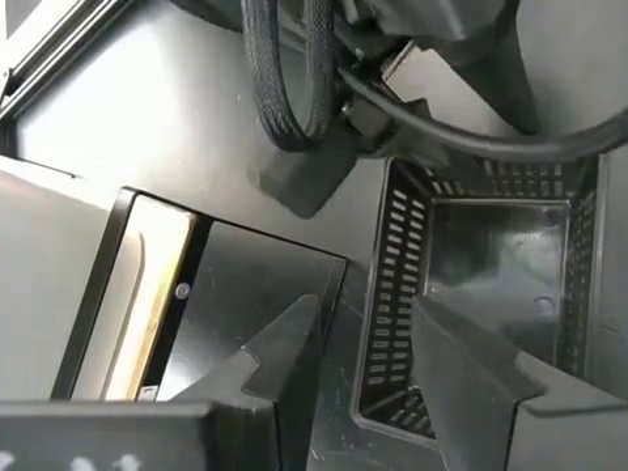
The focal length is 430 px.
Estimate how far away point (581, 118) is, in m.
0.250
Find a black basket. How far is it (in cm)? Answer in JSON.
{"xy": [486, 234], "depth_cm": 26.4}
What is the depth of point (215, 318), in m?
0.358
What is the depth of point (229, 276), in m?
0.357
